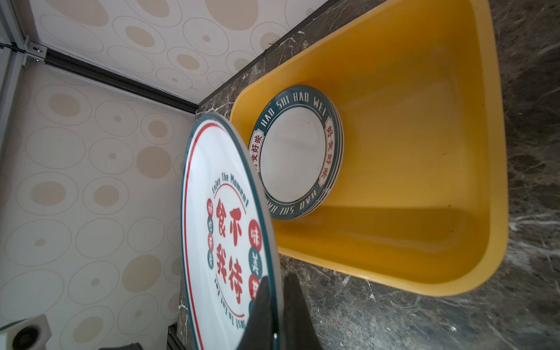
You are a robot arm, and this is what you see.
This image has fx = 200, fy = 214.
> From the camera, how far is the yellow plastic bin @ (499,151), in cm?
approximately 12.7cm
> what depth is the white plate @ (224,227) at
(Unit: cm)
approximately 15.4cm
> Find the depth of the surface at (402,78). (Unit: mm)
approximately 237mm
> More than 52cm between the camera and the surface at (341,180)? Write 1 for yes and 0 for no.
0
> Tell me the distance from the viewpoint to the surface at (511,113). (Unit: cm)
approximately 17.4cm
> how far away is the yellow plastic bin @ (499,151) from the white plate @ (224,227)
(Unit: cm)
approximately 19.6cm
